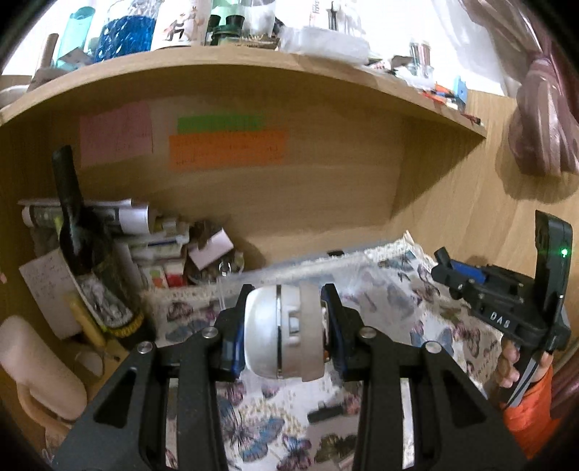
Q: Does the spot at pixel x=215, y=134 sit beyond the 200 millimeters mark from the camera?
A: yep
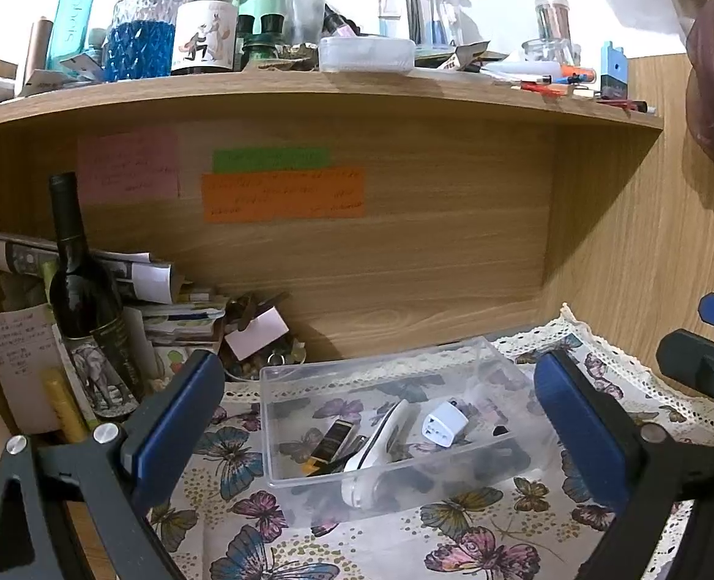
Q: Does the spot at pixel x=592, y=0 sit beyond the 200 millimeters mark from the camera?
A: yep
